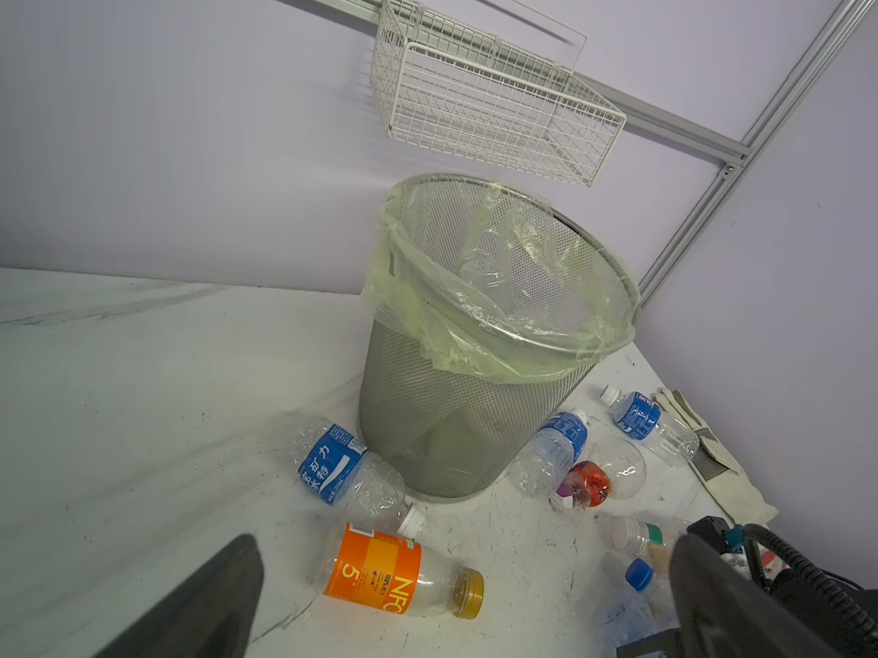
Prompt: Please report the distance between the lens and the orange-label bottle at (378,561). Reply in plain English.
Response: It's roughly 36 centimeters from the lens.

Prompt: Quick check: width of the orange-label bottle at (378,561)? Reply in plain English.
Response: Best guess: 7 centimeters.

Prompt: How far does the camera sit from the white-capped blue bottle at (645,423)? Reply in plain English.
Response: Approximately 66 centimeters.

